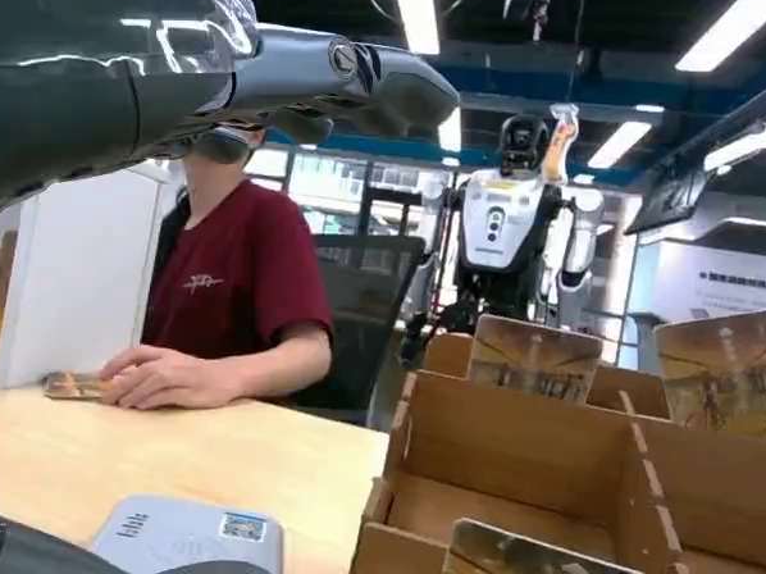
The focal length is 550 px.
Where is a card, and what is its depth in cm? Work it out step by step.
Location: (536, 359)
Edge pixels: (471, 347), (595, 371)
Size in the image = √((595 − 471)² + (371 − 347)²) = 126 px
Real size ≈ 5.3 cm
Distance from the camera = focal length × real size ÷ size in the image = 550 × 5.3 ÷ 126 = 23.1 cm
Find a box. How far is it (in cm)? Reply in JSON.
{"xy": [573, 449], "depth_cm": 23.8}
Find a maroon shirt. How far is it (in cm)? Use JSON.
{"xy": [237, 288], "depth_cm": 82.9}
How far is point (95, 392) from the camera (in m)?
0.515
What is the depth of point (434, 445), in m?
0.253
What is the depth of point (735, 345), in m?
0.222
